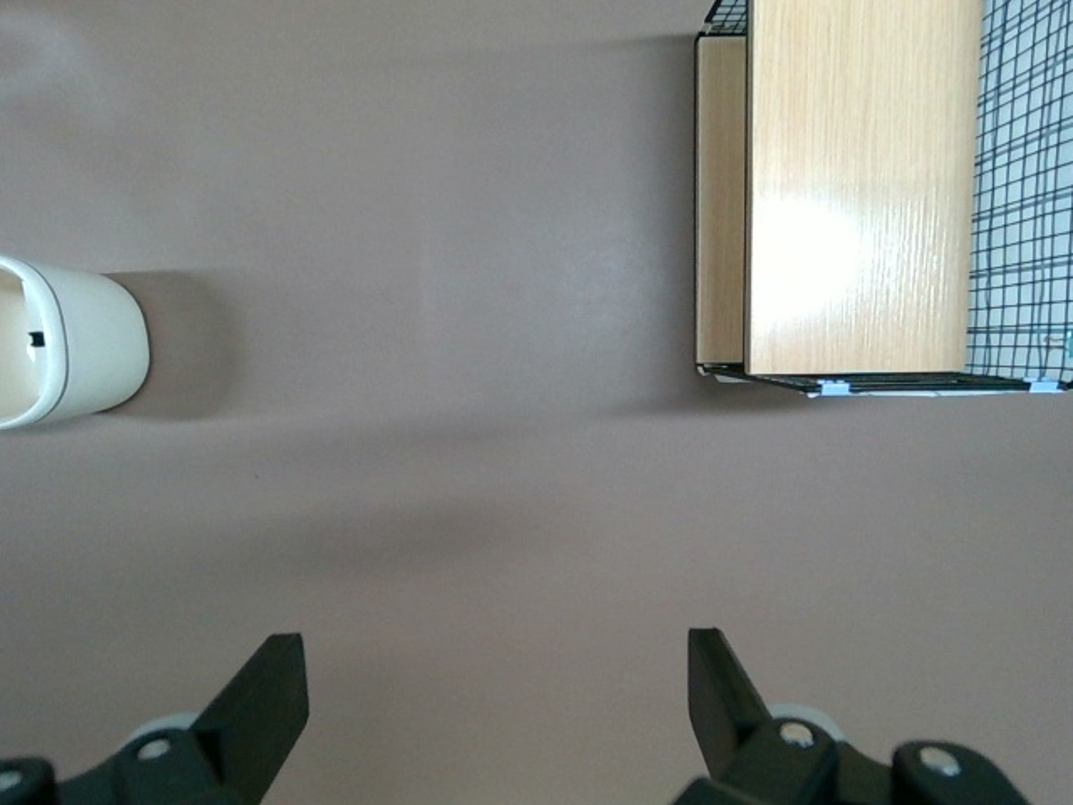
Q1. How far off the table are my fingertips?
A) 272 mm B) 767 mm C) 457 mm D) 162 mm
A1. C)

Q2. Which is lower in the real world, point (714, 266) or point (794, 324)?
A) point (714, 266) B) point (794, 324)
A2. A)

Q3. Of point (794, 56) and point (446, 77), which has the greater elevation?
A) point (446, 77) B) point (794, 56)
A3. B)

